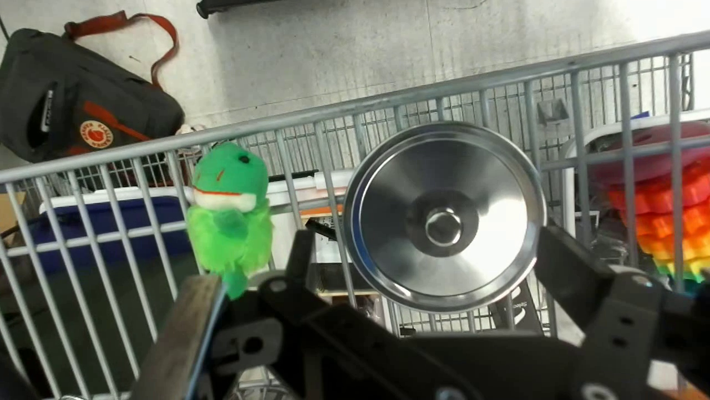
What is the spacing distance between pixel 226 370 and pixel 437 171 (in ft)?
0.519

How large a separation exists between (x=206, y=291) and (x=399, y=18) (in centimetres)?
88.2

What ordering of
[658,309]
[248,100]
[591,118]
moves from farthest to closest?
[248,100] → [591,118] → [658,309]

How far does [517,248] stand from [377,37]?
2.542 ft

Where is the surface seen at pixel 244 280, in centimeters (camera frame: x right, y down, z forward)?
(-5.5, 3.9, 20.3)

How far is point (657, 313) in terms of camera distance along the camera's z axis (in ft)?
0.339

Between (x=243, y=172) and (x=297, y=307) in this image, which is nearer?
(x=297, y=307)

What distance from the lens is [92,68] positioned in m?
0.863

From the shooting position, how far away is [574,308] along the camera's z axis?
5.28 inches

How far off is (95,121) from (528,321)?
3.128 ft

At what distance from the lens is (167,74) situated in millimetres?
944

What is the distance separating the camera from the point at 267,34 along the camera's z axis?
904 millimetres

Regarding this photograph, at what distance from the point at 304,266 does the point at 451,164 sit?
0.382 ft

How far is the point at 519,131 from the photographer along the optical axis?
32.85 inches

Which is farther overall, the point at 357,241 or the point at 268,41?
the point at 268,41

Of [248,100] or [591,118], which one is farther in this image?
[248,100]

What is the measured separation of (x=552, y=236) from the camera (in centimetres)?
14.9

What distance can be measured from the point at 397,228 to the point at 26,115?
92.8 centimetres

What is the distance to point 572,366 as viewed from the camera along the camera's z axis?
0.090 metres

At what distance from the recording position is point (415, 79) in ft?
2.957

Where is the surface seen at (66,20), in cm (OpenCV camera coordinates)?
(-66.2, -41.5, 93.7)

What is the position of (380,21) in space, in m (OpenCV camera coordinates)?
(0.056, -0.388, 0.878)

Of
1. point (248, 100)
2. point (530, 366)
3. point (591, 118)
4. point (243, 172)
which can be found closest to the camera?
point (530, 366)
